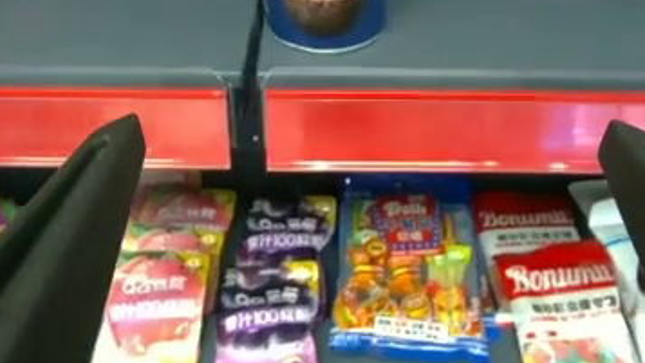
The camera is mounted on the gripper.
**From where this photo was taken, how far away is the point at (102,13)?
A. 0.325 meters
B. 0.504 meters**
A. 0.325 meters

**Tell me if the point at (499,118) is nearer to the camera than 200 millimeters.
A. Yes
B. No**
B. No

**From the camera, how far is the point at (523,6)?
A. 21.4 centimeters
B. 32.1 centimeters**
B. 32.1 centimeters

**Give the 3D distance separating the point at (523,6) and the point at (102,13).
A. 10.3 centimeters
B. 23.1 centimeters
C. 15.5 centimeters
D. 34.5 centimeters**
B. 23.1 centimeters

